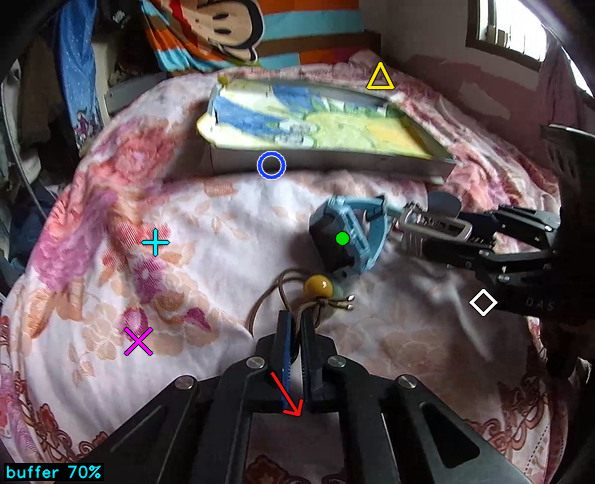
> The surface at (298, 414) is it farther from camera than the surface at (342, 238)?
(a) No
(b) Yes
(a) No
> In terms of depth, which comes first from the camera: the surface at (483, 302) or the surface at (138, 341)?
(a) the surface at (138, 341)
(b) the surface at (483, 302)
(a) the surface at (138, 341)
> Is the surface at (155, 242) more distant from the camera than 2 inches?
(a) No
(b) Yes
(b) Yes
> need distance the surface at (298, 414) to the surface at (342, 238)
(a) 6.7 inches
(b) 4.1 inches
(b) 4.1 inches
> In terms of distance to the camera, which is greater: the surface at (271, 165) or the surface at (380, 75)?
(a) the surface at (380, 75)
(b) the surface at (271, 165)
(a) the surface at (380, 75)
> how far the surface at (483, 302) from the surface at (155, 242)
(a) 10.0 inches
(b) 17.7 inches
(a) 10.0 inches
